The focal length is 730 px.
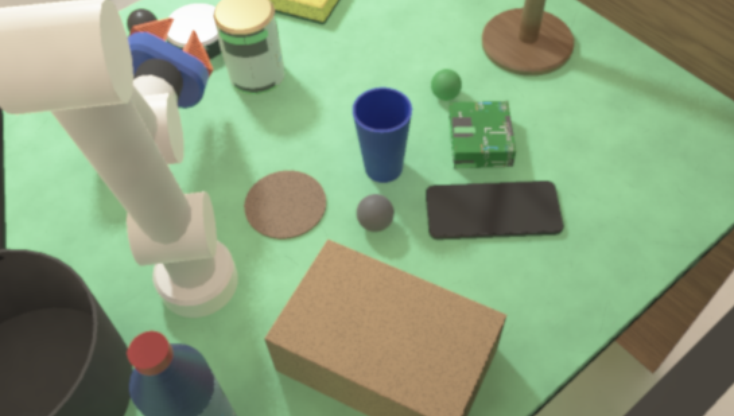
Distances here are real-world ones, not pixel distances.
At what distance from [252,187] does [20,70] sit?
1.452ft

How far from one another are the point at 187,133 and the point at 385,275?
360 mm

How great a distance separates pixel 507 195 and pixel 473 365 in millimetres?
253

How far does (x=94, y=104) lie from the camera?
0.45 m

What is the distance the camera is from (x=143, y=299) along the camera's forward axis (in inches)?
30.92

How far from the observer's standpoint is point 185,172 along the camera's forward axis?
2.893 ft

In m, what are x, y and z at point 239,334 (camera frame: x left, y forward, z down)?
(0.133, 0.758, 0.132)

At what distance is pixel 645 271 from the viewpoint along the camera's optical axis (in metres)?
0.78

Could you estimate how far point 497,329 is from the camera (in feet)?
2.19

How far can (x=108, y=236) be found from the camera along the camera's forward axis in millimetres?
834

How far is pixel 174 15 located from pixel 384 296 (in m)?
0.54

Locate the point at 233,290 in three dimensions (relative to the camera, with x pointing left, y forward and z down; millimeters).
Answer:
(142, 778, 88)

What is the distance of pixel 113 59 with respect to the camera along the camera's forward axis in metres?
0.45

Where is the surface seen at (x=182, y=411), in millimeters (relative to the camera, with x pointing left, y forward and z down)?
(144, 568, 159)

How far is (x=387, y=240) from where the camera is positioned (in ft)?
2.68

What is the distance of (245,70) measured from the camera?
91.1 cm
